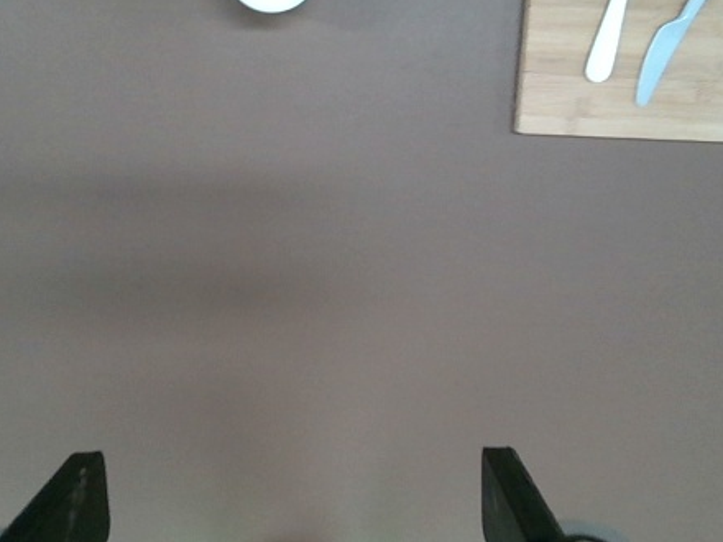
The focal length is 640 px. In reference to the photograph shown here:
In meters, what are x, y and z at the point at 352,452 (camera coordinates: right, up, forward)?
(-0.010, -0.192, 0.689)

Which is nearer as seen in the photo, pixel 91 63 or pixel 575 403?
pixel 91 63

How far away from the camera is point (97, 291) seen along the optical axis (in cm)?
62.9

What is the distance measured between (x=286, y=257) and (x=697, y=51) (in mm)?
425

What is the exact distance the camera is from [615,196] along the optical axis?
61.8 cm

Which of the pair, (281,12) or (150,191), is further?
(150,191)

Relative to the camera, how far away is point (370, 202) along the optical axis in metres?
0.61

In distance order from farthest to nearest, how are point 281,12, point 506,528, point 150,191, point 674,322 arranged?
1. point 674,322
2. point 150,191
3. point 281,12
4. point 506,528

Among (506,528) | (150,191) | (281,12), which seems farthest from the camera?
(150,191)

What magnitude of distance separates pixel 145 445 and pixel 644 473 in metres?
0.54

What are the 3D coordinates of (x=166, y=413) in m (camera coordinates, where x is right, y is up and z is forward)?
(-0.205, -0.149, 0.669)

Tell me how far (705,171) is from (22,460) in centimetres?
76.0

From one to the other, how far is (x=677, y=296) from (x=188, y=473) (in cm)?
54.0

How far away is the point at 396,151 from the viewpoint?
0.60 m

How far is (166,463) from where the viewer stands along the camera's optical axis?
68.6 cm

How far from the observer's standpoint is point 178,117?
583 millimetres

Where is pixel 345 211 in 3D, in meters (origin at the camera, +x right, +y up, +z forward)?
(-0.016, 0.059, 0.614)

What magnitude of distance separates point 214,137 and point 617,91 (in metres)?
0.38

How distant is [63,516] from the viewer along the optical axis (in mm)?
126

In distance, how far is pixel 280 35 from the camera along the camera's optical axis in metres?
0.57

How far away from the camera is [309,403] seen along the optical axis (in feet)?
2.20

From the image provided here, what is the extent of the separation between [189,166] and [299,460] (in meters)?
0.33

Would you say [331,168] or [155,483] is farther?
[155,483]
